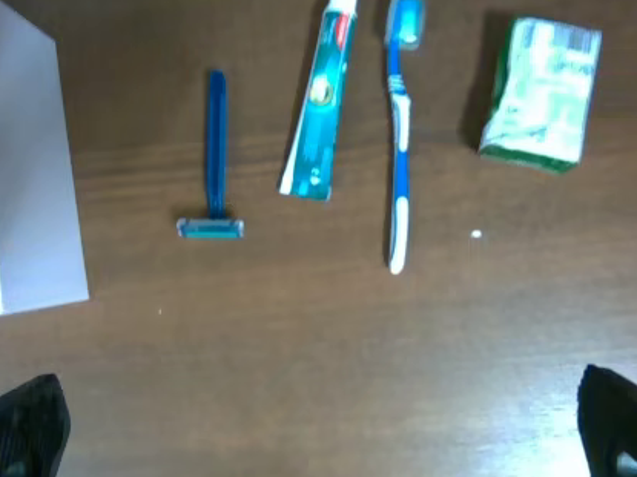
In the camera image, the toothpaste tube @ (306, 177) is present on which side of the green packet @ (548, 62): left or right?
left

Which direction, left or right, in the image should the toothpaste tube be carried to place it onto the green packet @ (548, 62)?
right

